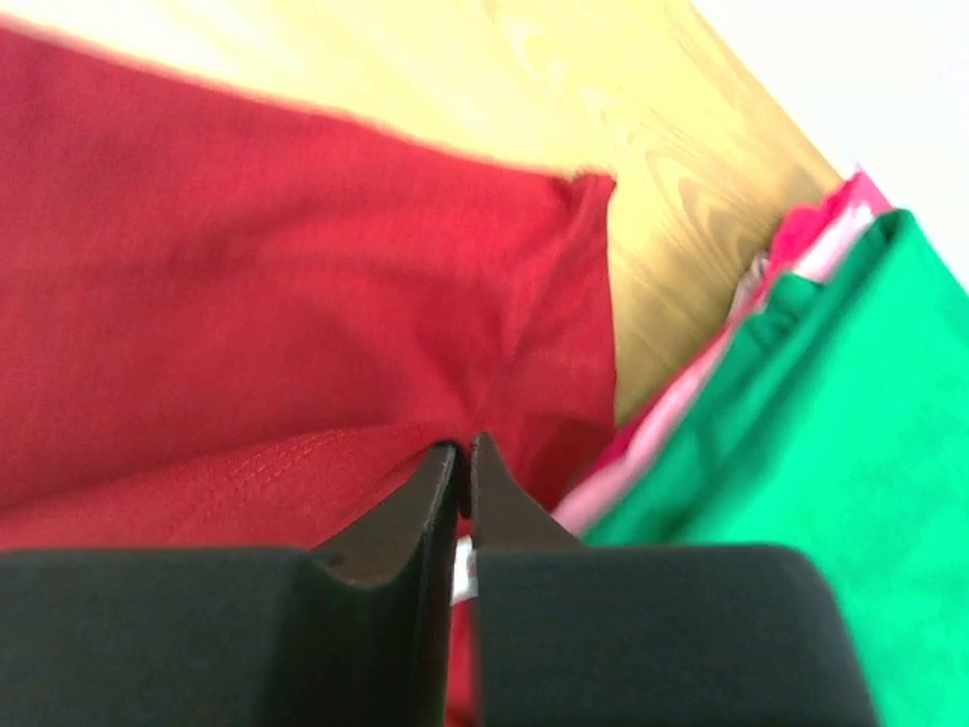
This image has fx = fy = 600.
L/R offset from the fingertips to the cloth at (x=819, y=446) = right 111 millimetres
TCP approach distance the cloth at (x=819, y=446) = 19 millimetres
